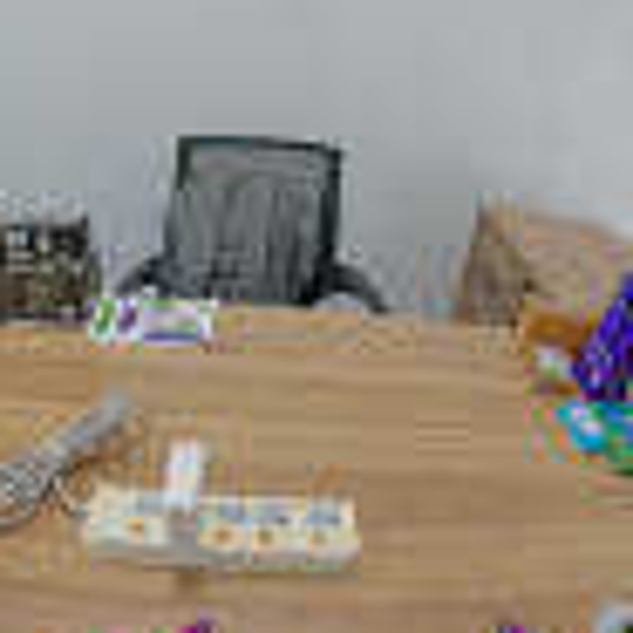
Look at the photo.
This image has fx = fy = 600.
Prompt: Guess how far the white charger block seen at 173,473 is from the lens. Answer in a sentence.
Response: The camera is 19.0 in from the white charger block seen at 173,473.

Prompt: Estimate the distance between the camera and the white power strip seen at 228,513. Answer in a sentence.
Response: That's 21.6 in.

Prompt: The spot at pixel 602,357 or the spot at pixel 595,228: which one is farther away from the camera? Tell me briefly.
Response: The spot at pixel 595,228.

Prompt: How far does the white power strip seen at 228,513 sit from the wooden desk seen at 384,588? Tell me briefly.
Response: Estimated: 6.6 in.

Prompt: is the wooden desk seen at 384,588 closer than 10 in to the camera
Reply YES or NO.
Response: NO.

